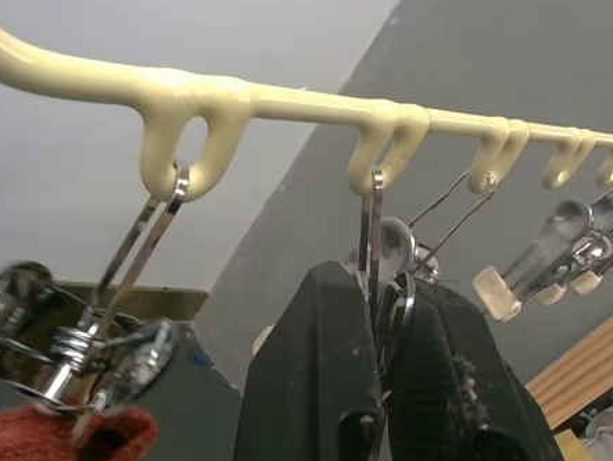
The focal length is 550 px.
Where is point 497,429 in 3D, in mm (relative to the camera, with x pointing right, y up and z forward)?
(22, -23, 61)

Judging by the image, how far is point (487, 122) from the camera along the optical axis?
12.9 cm

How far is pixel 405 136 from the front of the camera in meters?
0.106

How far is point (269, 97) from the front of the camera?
94 millimetres

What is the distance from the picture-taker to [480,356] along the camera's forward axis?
72 millimetres

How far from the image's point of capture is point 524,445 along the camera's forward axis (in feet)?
0.199

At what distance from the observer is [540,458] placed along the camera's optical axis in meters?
0.060

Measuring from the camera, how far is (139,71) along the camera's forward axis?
82 millimetres

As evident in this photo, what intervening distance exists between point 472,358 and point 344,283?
0.073 ft

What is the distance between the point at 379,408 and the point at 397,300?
0.091 feet

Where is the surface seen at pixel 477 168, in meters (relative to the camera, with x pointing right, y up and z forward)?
(0.045, 0.016, 0.143)

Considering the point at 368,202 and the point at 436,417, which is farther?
the point at 368,202

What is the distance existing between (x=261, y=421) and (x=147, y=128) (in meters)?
0.048

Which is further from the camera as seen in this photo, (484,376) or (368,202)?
(368,202)

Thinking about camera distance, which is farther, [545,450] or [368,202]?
[368,202]

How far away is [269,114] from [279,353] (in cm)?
4.2

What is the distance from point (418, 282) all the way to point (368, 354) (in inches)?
0.92

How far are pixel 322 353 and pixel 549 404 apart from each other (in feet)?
2.136

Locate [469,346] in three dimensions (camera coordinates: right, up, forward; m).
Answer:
(0.022, -0.016, 0.073)

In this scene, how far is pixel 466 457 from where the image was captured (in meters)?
0.062

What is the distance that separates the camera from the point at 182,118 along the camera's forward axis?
86 mm
